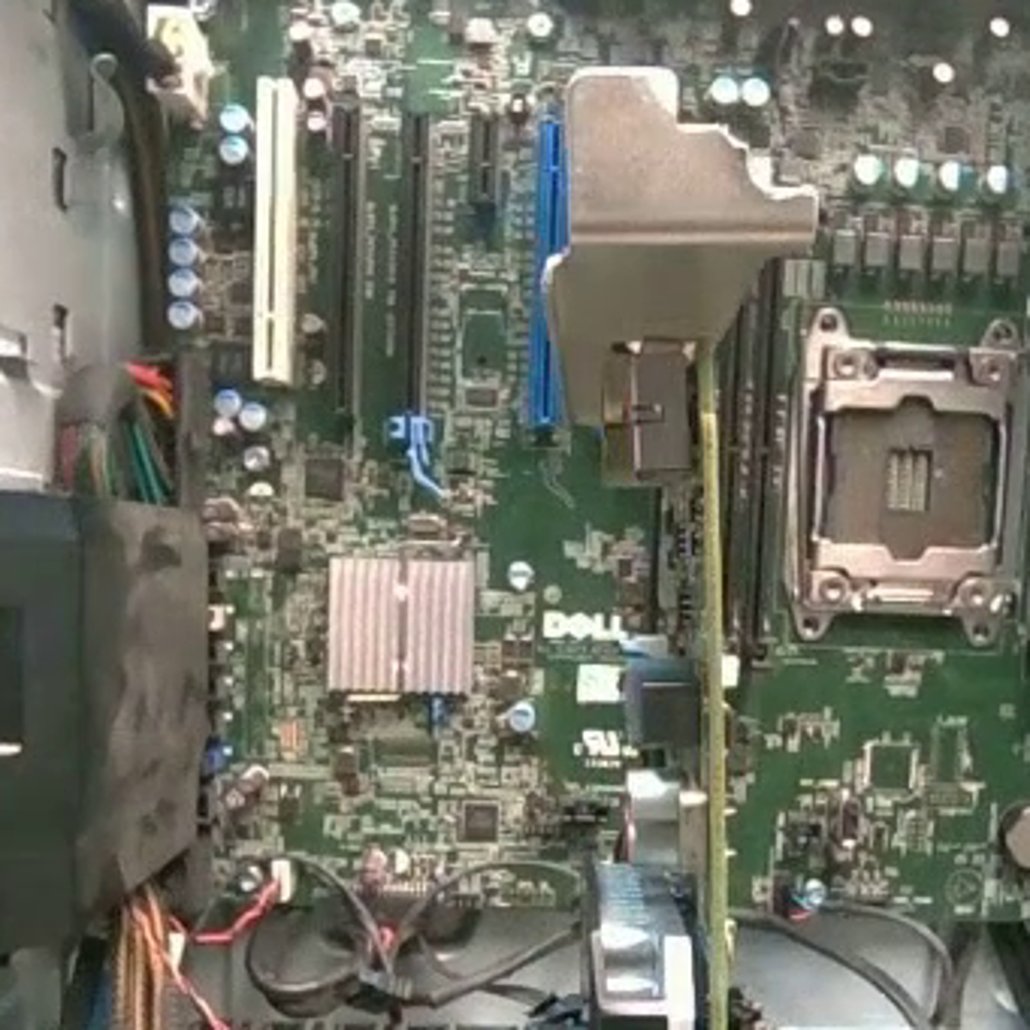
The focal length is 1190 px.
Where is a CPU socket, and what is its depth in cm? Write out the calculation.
Position in the image: (907, 454)
Endpoints: (902, 615), (911, 346)
Apparent size = √((911 − 902)² + (615 − 346)²) = 269 px
Physical size ≈ 8.3 cm
Depth = focal length × physical size ÷ apparent size = 1190 × 8.3 ÷ 269 = 36.7 cm
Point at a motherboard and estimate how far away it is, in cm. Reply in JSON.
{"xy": [457, 575], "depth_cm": 36.7}
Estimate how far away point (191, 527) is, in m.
0.330
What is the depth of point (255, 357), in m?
0.346
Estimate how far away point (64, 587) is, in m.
0.250
